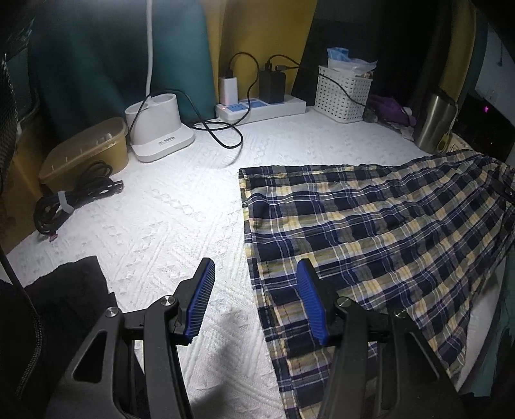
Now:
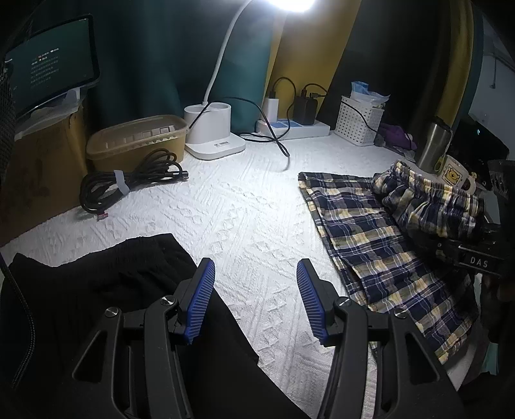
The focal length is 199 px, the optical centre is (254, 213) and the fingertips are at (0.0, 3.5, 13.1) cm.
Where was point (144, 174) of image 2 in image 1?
[82, 191]
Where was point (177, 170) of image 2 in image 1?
[110, 182]
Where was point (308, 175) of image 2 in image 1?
[249, 172]
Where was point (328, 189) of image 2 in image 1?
[278, 187]
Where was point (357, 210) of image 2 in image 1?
[312, 217]
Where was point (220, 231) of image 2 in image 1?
[135, 252]
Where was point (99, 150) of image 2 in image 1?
[47, 173]
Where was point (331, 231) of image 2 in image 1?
[261, 252]
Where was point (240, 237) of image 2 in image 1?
[152, 259]
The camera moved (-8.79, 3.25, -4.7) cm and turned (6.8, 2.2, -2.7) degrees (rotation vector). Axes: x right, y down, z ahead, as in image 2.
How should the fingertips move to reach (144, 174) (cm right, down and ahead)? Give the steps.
Match in image 1: (82, 191)
Lens distortion: too large to triangulate
Depth: about 22.9 cm
Right of the camera: about -14.5 cm
Down from the camera: about -5.1 cm
From the fingertips = (right, down, depth) - fingertips = (-14.5, -5.1, 22.9) - (0.0, 3.5, 13.1) = (-14.5, -8.6, 9.8) cm
If I closed now, would that point be between the fingertips? no
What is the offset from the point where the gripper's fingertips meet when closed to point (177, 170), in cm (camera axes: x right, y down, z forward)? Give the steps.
Match in image 1: (110, 182)
Lens distortion: too large to triangulate
Depth: about 27.8 cm
Right of the camera: about -11.7 cm
Down from the camera: about -6.4 cm
From the fingertips = (right, down, depth) - fingertips = (-11.7, -6.4, 27.8) - (0.0, 3.5, 13.1) = (-11.7, -9.9, 14.7) cm
If I closed now, would that point be between the fingertips? no
